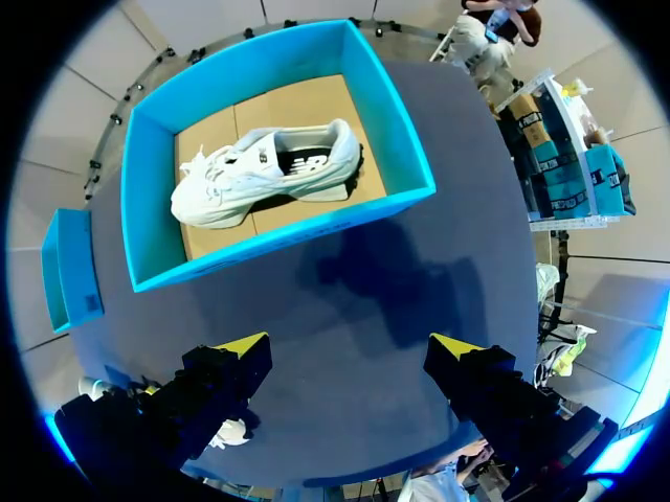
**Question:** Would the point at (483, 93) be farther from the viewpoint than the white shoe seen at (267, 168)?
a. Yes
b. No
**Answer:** a

